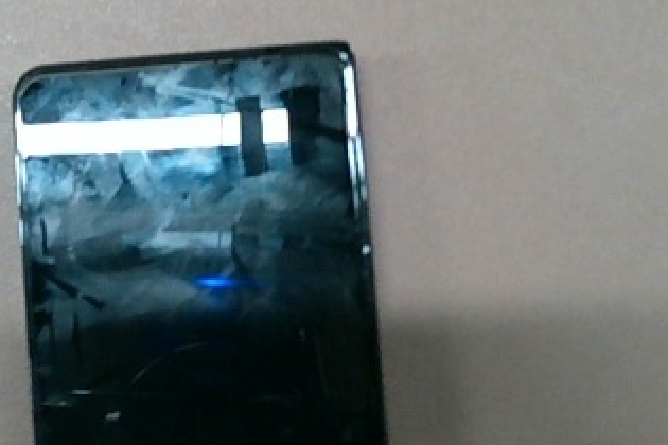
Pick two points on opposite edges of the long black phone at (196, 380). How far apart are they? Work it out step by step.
Actual size ≈ 7.2 cm
Edges: (33, 392), (378, 367)
Size in the image = sqrt((378 - 33)^2 + (392 - 367)^2) = 346 px
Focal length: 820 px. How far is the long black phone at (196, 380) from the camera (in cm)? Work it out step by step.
Distance = focal length * actual size / size in the image = 820 * 7.2 / 346 = 17.1 cm
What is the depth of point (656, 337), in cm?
17.9
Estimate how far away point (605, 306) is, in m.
0.18
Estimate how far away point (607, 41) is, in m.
0.18
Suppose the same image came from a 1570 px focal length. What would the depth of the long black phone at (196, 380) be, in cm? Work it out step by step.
Distance = focal length * actual size / size in the image = 1570 * 7.2 / 346 = 32.7 cm
